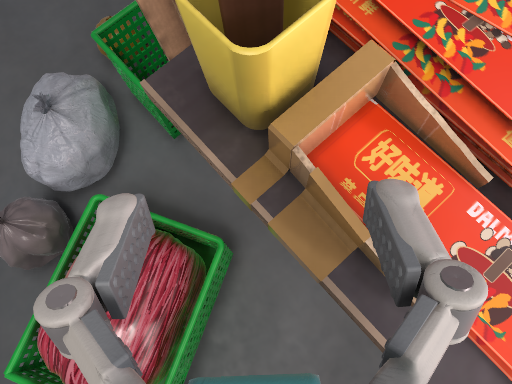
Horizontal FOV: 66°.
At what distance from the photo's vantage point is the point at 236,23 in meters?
0.190

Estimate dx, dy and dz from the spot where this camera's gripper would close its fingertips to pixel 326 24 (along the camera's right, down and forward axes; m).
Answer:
(0.033, -0.084, 0.065)

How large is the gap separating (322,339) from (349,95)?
811mm

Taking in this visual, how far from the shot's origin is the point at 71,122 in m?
0.932

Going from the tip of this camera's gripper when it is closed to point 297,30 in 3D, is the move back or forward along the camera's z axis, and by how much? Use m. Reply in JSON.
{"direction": "forward", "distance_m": 0.048}

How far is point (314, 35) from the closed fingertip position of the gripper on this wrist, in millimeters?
106

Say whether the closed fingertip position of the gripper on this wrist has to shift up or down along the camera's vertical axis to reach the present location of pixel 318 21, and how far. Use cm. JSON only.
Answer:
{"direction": "up", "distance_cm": 8.2}

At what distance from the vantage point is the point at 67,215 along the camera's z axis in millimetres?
1026

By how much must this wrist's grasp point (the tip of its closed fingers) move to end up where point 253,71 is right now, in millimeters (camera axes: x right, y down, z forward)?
(-1, -59, 56)

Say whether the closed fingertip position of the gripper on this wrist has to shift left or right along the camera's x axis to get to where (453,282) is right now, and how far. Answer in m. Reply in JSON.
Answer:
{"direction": "right", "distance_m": 0.042}

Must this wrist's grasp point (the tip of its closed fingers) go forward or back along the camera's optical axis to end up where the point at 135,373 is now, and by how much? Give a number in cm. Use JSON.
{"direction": "back", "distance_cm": 4.2}

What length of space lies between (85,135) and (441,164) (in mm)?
894

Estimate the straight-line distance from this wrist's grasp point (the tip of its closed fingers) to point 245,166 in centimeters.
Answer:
12.4

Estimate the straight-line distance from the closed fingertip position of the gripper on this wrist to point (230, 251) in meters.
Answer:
0.814

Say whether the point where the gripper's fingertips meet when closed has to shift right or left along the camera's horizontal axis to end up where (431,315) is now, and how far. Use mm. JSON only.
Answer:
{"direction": "right", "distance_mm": 36}

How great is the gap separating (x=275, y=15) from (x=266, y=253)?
0.823 metres

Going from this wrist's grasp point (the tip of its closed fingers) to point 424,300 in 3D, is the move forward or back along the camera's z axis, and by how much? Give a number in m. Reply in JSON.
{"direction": "back", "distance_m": 0.038}

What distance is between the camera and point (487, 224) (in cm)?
22.0

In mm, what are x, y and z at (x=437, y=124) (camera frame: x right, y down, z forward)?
(103, -38, 222)

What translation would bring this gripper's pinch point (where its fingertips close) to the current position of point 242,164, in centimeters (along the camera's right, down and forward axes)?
(-0.9, -2.2, 12.3)
